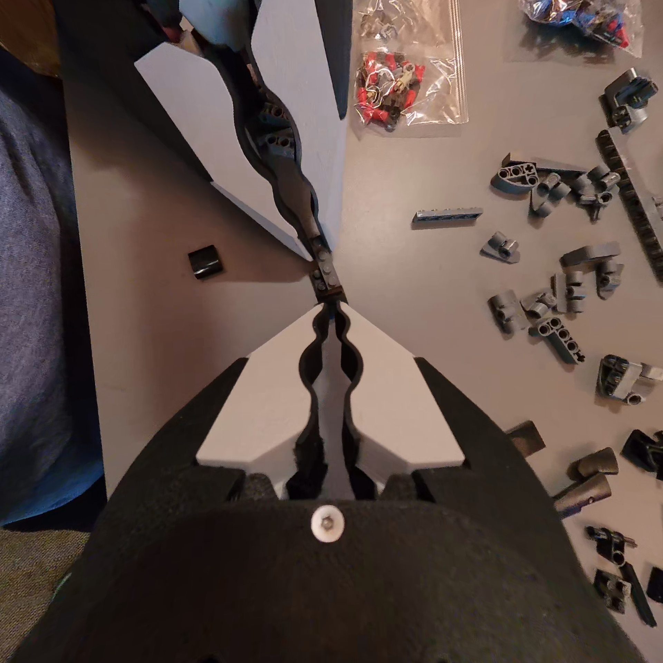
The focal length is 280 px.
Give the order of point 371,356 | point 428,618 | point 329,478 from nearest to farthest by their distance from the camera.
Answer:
point 428,618 → point 371,356 → point 329,478

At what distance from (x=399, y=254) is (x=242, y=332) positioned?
107mm

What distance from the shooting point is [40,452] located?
163 mm

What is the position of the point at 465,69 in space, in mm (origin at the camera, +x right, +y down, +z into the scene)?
(90, -176, 186)

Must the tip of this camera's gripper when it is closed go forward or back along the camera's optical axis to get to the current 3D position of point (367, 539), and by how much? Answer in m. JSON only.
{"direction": "back", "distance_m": 0.105}

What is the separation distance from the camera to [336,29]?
95 millimetres

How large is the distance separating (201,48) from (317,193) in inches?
2.64

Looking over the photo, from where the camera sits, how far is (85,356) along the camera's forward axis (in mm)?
172

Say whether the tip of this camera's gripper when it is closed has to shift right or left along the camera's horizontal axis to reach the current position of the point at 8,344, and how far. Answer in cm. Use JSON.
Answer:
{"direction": "left", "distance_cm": 16.2}

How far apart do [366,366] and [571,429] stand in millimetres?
152

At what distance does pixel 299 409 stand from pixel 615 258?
219 mm

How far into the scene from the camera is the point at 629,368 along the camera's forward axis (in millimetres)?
150

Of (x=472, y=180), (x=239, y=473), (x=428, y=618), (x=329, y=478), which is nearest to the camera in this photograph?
(x=428, y=618)

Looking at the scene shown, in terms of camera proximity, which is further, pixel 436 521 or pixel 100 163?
pixel 100 163

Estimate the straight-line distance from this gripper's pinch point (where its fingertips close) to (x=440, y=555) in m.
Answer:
0.120

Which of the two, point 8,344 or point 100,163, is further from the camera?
point 100,163

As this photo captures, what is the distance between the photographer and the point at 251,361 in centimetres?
9.2

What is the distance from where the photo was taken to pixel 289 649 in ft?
0.121

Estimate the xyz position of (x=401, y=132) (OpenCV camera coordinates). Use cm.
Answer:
(4.5, -12.9, 18.1)

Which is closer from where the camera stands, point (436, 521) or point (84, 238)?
point (436, 521)

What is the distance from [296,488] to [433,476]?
0.383 feet

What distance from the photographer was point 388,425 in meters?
0.072

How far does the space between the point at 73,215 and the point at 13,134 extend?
0.146 feet

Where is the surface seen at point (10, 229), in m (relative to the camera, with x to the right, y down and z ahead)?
(-0.156, -0.050, 0.135)

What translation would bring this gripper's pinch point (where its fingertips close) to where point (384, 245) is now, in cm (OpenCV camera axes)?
(3.2, -3.9, 2.0)

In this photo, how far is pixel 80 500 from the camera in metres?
0.255

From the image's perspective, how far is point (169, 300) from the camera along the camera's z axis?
167mm
